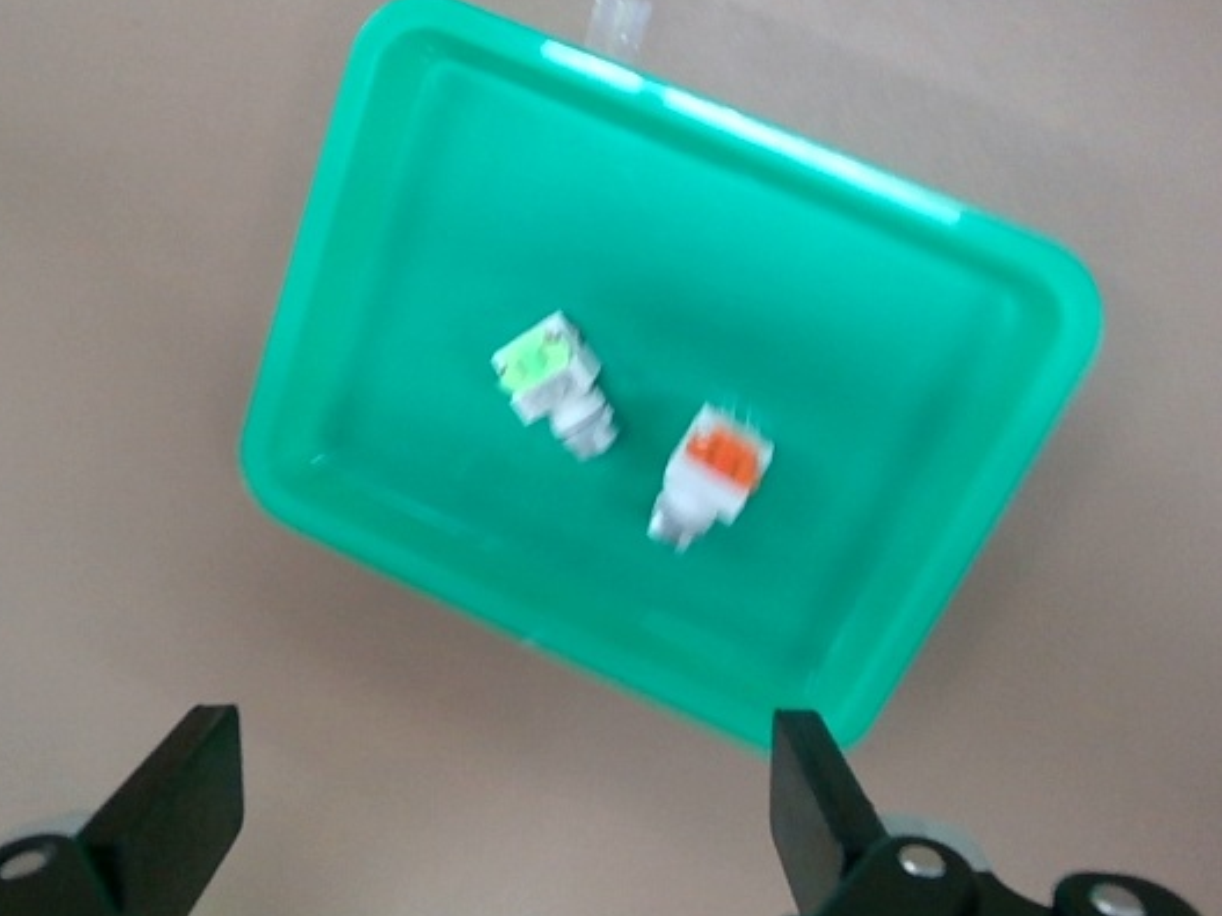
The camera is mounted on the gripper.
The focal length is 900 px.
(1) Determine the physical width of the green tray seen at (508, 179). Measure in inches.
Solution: 13.0 in
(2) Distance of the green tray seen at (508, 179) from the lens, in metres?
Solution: 0.415 m
